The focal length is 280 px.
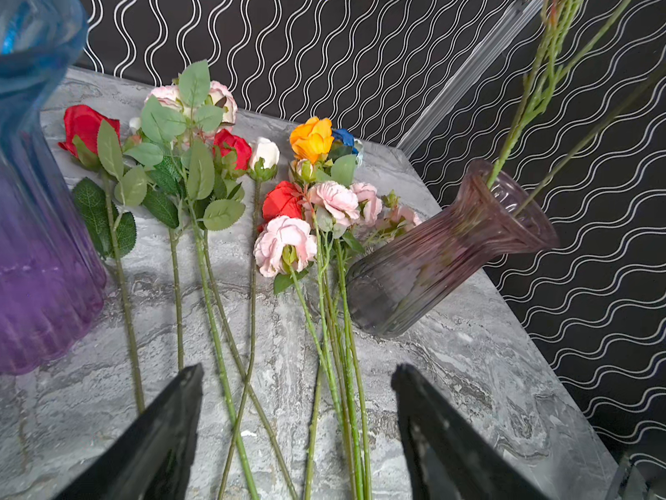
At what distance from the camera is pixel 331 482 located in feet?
0.87

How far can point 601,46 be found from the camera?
54.6 cm

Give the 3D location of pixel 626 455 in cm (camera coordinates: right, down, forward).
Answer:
(49.0, 32.4, 55.8)

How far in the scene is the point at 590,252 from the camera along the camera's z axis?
1.878 ft

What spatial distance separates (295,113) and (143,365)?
0.54 meters

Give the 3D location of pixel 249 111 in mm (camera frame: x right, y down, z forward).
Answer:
(-168, -257, 527)

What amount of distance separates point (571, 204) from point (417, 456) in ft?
2.22

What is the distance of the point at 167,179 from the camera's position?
0.30 m

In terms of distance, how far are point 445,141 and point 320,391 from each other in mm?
707

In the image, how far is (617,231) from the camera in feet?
1.79

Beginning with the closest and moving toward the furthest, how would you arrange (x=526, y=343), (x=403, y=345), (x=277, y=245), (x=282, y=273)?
1. (x=277, y=245)
2. (x=282, y=273)
3. (x=403, y=345)
4. (x=526, y=343)

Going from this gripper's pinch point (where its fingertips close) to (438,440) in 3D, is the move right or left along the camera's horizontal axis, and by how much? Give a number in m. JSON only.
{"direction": "right", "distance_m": 0.037}

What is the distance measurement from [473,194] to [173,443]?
10.39 inches

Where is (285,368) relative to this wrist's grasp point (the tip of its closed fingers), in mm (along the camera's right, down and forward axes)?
(-40, 69, 199)

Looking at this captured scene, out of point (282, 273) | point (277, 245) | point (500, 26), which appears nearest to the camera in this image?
point (277, 245)

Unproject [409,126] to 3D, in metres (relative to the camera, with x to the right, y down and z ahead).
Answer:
(0.210, -0.327, 0.802)

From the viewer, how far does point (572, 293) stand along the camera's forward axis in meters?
0.60

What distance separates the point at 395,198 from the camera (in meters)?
0.55

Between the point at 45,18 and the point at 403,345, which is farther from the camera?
the point at 403,345

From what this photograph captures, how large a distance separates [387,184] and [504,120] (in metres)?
0.30

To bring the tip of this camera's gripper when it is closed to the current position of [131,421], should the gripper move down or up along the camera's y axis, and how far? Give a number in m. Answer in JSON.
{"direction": "down", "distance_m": 0.077}

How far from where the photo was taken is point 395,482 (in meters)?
0.30

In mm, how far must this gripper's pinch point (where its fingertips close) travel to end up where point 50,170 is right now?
151

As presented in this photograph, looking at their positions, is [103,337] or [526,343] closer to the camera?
[103,337]

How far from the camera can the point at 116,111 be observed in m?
0.34

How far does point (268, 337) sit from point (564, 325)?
23.75 inches

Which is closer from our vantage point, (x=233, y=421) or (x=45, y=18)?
(x=45, y=18)
